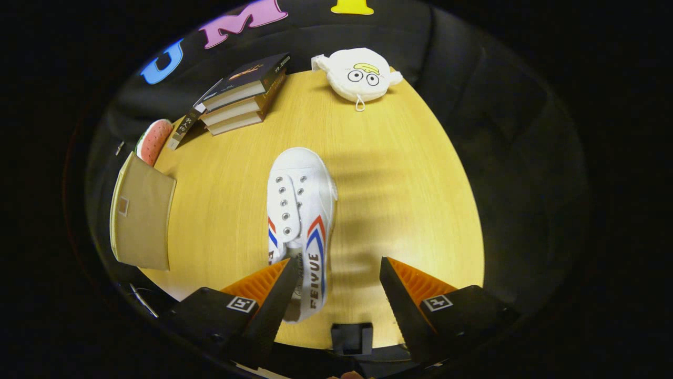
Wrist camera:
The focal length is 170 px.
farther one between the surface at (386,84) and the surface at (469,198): surface at (386,84)
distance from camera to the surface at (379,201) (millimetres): 228
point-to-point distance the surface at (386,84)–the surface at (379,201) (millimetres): 287
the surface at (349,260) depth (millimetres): 200
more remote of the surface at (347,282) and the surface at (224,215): surface at (224,215)
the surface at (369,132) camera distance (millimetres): 280
